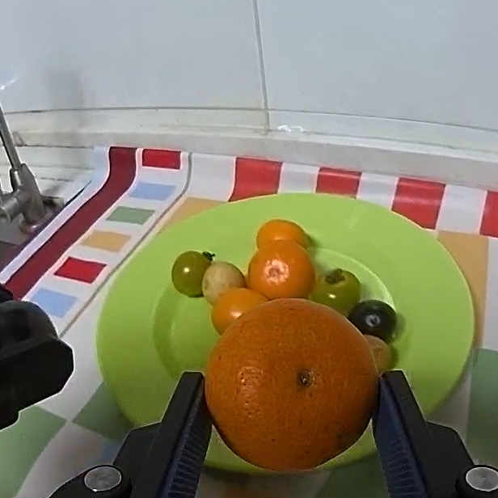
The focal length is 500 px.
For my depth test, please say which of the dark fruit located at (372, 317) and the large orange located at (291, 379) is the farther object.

The more distant is the dark fruit.

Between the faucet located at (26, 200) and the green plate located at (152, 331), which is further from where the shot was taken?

Looks like the faucet.

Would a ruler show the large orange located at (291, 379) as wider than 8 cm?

no

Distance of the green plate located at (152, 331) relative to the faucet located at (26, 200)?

They're about 23.2 cm apart.

